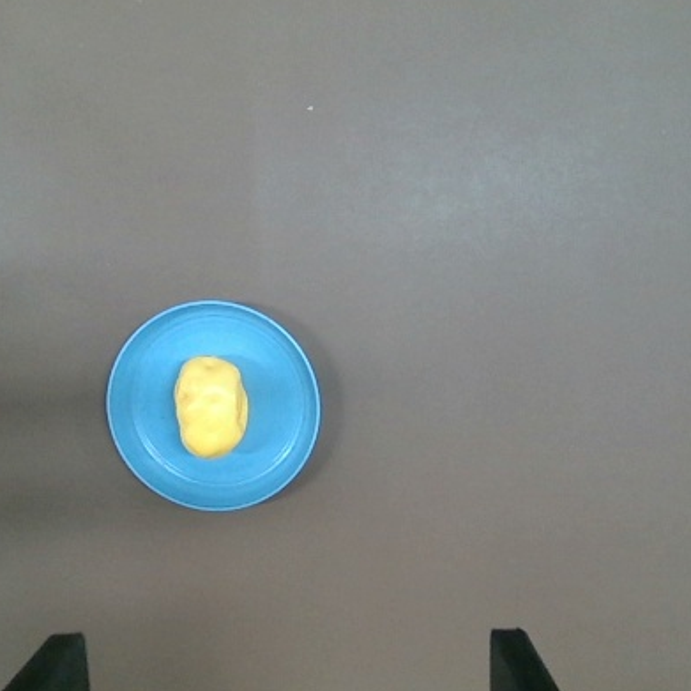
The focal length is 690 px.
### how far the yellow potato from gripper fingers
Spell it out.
Four hundred forty-seven millimetres.

